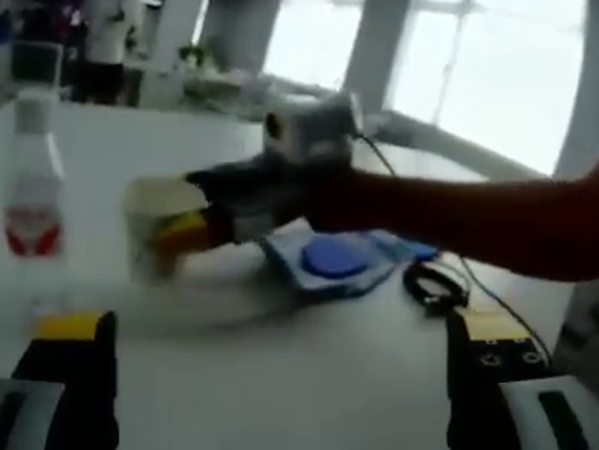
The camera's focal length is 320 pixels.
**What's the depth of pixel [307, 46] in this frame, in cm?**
About 368.1 cm.

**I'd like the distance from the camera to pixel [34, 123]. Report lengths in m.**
Pixel [34, 123] sits about 0.146 m away.

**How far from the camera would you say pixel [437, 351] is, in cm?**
About 31.6 cm.

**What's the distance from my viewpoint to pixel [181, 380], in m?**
That's 0.211 m.

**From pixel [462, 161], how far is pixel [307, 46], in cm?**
They're about 250.1 cm apart.

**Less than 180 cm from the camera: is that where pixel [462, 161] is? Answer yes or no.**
No.

